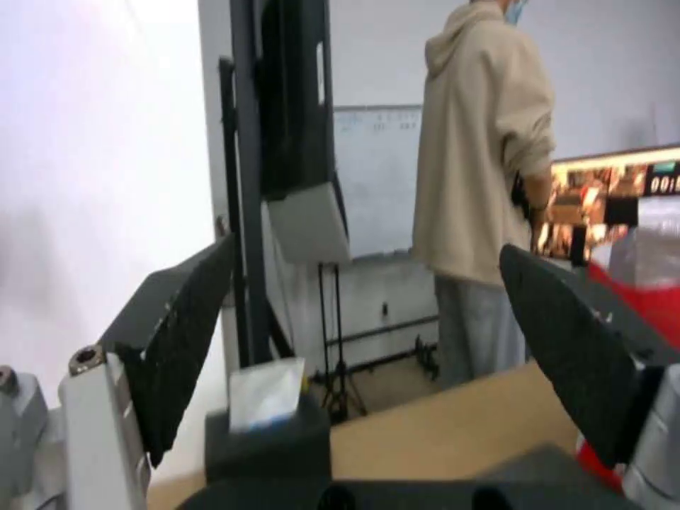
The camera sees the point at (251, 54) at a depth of 77.5 cm.
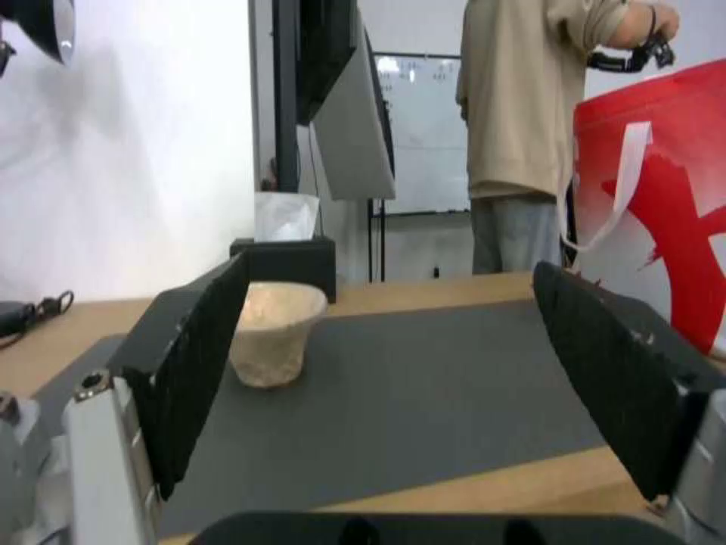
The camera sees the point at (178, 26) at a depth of 77.5 cm.
